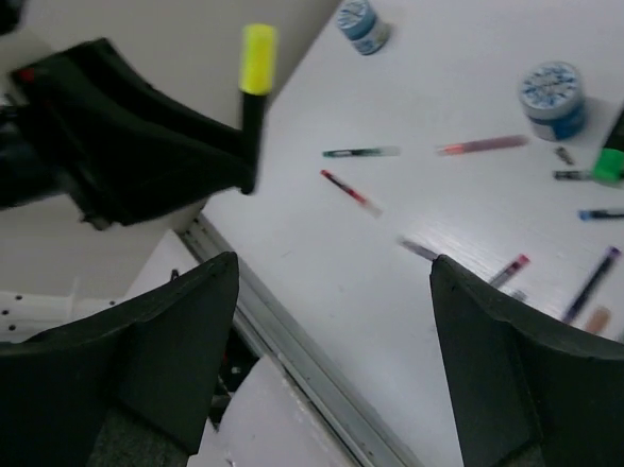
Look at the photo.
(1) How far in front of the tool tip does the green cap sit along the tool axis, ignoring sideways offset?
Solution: Moving straight along its axis, the tool tip reaches the level of the green cap after 240 millimetres.
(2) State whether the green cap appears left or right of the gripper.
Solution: The side of the gripper that the green cap is on is the right.
